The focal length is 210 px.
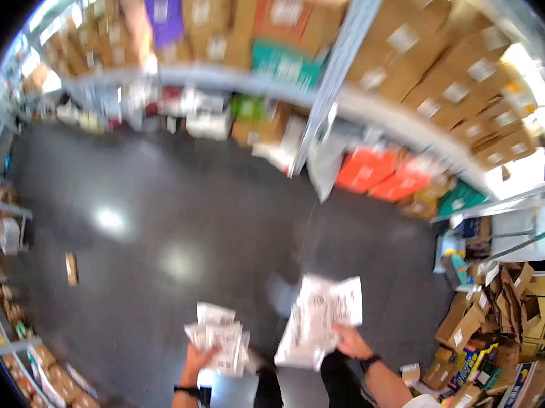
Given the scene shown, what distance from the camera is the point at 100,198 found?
126.8 cm

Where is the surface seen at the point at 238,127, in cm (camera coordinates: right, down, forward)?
(-18.4, -41.2, 106.3)

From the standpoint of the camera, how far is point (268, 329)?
95.7cm

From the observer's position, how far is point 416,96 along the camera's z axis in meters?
0.448

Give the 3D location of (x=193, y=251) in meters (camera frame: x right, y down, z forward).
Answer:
(-0.429, 0.250, 1.054)

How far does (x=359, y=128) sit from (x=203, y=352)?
2.817ft

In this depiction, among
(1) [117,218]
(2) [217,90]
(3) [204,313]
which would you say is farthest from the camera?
(1) [117,218]

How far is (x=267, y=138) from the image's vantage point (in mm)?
1046

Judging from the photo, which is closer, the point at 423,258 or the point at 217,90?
the point at 217,90

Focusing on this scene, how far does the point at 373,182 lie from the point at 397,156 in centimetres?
22.8

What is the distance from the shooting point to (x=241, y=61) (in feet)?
1.590

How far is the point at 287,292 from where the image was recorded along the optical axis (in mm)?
1004

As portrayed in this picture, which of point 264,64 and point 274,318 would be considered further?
point 274,318

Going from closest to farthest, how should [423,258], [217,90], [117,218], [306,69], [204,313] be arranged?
[306,69] → [204,313] → [217,90] → [423,258] → [117,218]

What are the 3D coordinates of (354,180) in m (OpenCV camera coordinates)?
(0.412, -0.120, 0.996)

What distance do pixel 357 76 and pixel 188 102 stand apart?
78.1cm

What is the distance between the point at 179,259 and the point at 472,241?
185.1cm

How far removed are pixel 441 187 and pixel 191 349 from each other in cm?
126.3

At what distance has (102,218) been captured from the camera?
1.242 meters

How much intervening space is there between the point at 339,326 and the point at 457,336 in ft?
3.672

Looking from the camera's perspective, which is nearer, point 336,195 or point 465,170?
point 465,170

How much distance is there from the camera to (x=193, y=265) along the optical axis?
40.44 inches

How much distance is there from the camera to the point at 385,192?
992 mm
